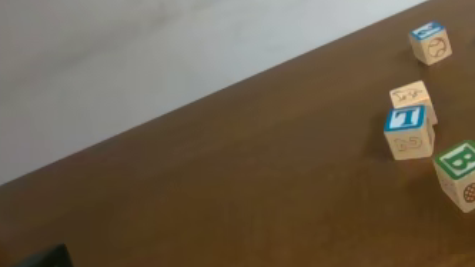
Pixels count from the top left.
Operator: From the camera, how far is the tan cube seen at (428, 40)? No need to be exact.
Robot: ~19 inches
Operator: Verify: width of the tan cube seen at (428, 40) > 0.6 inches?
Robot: yes
